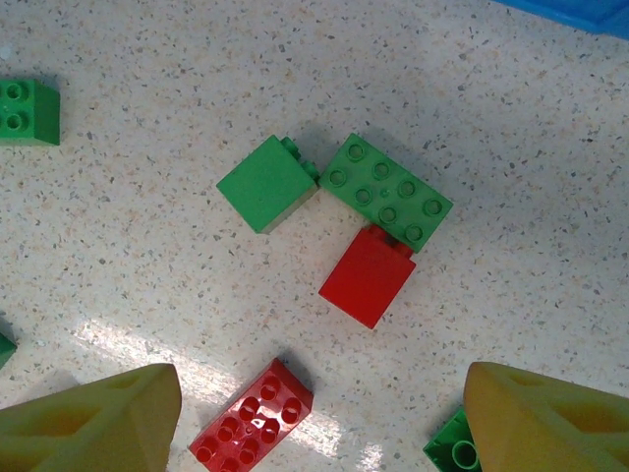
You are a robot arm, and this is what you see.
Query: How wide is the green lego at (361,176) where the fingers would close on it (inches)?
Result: 1.2 inches.
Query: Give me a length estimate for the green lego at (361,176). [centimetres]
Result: 6.3 centimetres.
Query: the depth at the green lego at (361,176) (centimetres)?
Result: 19.6 centimetres.
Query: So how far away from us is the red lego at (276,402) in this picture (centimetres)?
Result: 20.2 centimetres.
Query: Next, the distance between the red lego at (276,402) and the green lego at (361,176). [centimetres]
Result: 12.6 centimetres.
